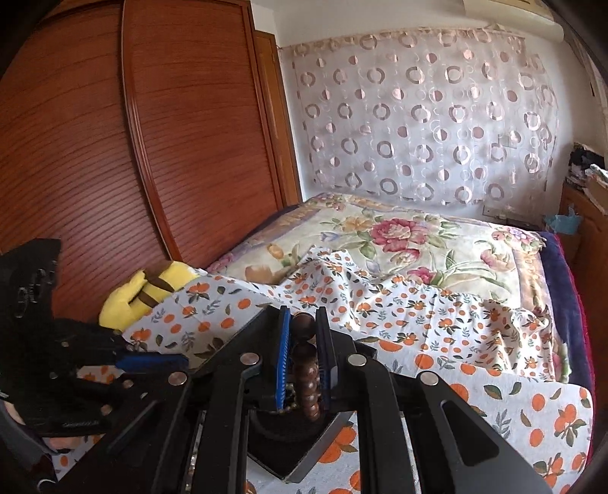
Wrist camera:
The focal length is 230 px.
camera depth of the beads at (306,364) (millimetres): 112
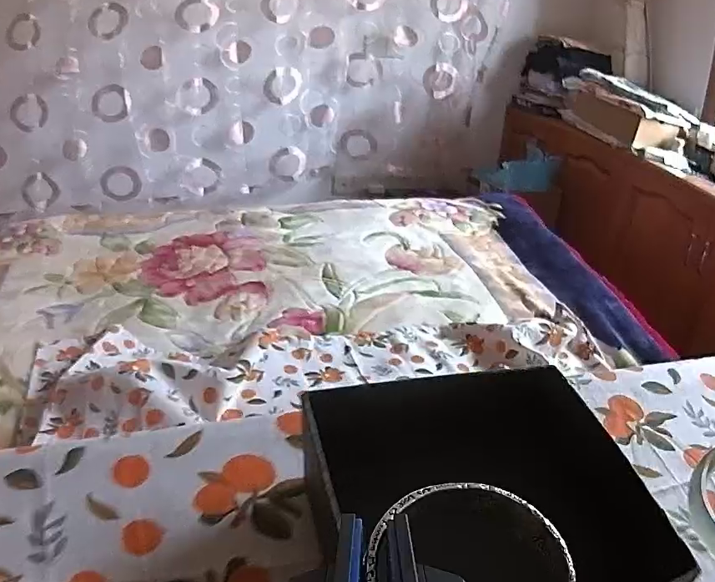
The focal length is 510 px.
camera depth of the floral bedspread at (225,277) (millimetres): 979
